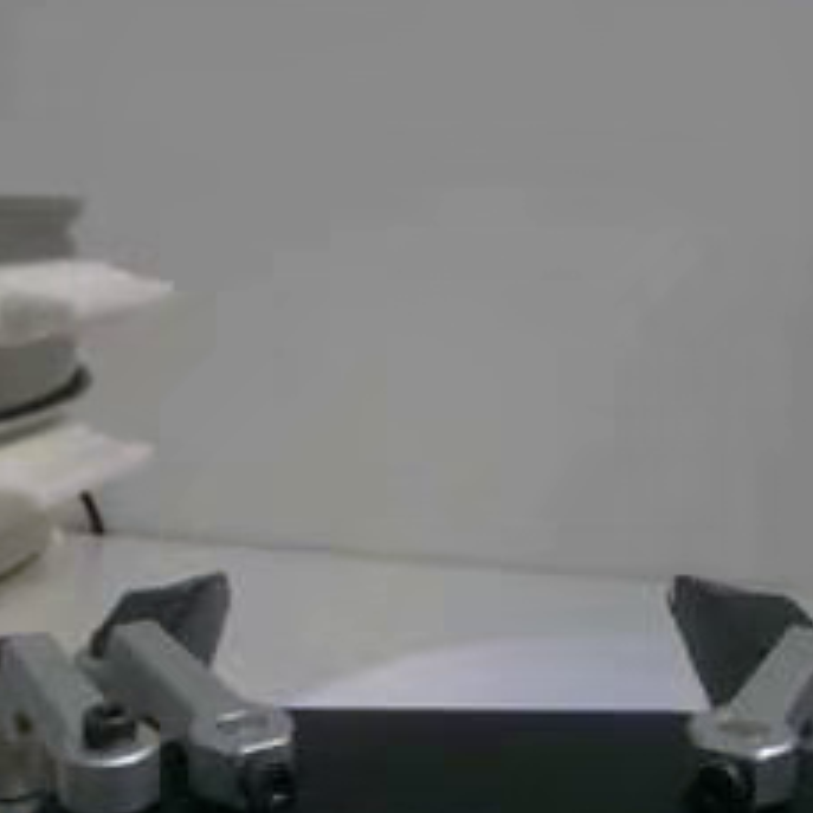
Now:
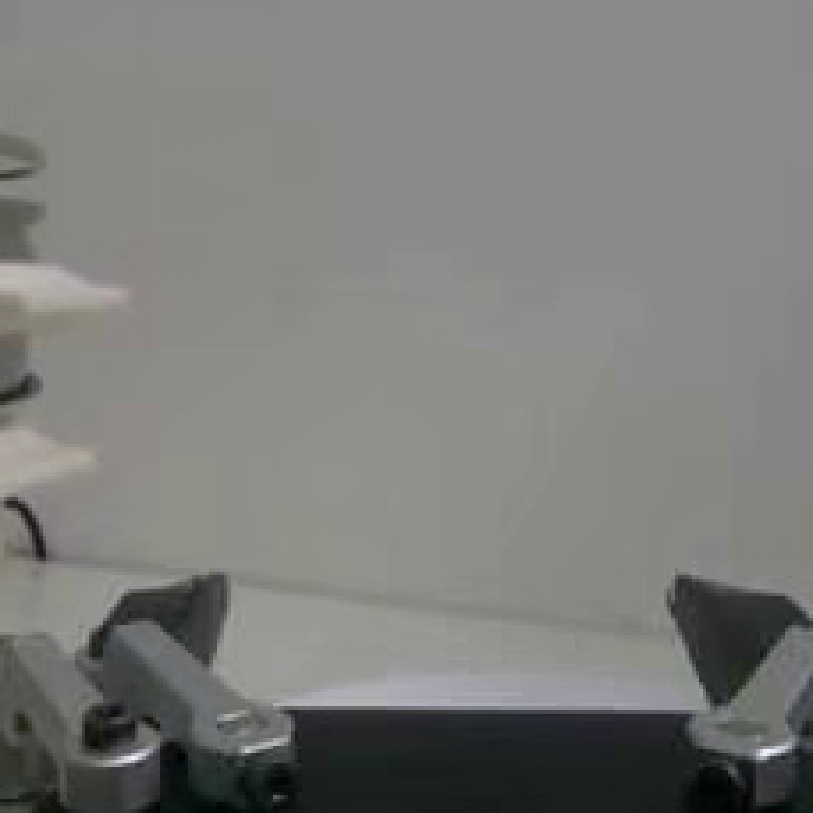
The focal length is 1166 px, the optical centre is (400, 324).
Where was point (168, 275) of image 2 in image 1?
[204, 249]
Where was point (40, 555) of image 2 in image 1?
[98, 531]
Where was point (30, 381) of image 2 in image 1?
[82, 374]
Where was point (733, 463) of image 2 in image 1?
[779, 409]
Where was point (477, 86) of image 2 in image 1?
[504, 43]
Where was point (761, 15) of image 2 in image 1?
out of view
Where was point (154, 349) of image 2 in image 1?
[195, 324]
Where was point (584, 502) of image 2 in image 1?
[631, 455]
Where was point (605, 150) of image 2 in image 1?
[637, 101]
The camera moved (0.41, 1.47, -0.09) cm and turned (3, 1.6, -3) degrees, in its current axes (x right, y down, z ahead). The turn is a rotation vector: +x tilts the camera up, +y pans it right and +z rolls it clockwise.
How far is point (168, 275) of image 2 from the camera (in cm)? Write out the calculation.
Same point in image 1: (204, 249)
Lens distortion: small
With the camera's turn undone = (204, 249) rotated by (-3, -1.6, 3) degrees = (173, 299)
Parallax in y = 299 − 275 = 24 px
Pixels from centre = 299 − 324 = -25 px
Depth = (focal length × move down − pixels from centre × move ahead) ÷ parallax = (1166 × 1.47 − (-25) × (-0.09)) ÷ 24 = (1714.02 − 2.25) ÷ 24 = 1711.77 ÷ 24 = 71.3 cm
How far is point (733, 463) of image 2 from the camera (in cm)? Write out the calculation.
Same point in image 1: (779, 409)
Lens distortion: small
With the camera's turn undone = (779, 409) rotated by (-3, -1.6, 3) degrees = (739, 489)
Parallax in y = 489 − 463 = 26 px
Pixels from centre = 489 − 324 = 165 px
Depth = (focal length × move down − pixels from centre × move ahead) ÷ parallax = (1166 × 1.47 − 165 × (-0.09)) ÷ 26 = (1714.02 − (-14.85)) ÷ 26 = 1728.87 ÷ 26 = 66.5 cm
